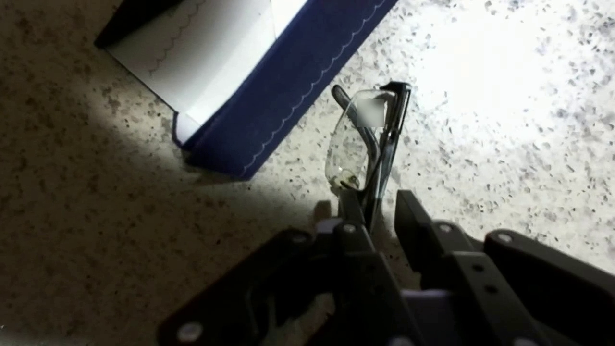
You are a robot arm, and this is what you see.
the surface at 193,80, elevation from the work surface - 0.0 cm
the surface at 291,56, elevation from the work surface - 4.7 cm
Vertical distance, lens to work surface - 20.6 cm
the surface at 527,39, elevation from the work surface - 0.0 cm
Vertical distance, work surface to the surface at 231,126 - 4.9 cm
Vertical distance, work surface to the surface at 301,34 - 5.1 cm
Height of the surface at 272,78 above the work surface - 4.8 cm
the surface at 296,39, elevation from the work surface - 5.1 cm
